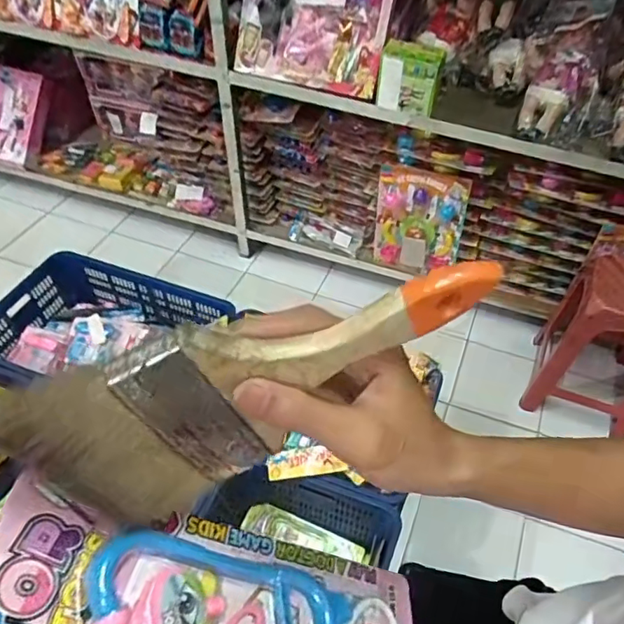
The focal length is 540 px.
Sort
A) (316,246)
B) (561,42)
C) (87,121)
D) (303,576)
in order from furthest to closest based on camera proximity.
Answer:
(87,121)
(316,246)
(561,42)
(303,576)

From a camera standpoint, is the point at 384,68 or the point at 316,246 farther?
the point at 316,246

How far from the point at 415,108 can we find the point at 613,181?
60.8 centimetres

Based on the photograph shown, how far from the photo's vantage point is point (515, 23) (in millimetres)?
1587

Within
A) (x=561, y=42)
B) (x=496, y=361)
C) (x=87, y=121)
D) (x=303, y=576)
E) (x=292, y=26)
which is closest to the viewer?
(x=303, y=576)

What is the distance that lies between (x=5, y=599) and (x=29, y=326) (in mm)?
1586

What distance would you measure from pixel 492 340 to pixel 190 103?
52.74 inches

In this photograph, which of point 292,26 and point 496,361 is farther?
point 496,361

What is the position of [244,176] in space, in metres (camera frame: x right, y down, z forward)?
(-0.244, -0.503, 2.099)

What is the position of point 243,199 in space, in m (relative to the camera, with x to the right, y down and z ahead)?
(-0.256, -0.428, 2.151)

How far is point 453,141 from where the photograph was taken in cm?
162.8

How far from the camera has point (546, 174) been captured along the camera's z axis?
157.9cm

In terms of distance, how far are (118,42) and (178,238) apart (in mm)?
718

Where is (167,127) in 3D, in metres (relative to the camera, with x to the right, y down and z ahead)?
(-0.522, -0.673, 2.104)

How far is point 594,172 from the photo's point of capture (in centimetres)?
149.9

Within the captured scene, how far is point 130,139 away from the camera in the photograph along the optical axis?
2541mm

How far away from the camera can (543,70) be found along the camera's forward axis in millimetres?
1508

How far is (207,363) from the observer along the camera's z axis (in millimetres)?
225

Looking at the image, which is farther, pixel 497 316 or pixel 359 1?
pixel 497 316

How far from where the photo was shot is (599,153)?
4.761 feet

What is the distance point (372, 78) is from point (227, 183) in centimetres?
70.9

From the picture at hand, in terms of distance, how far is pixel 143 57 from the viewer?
180.5cm

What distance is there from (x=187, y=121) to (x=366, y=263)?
823 millimetres
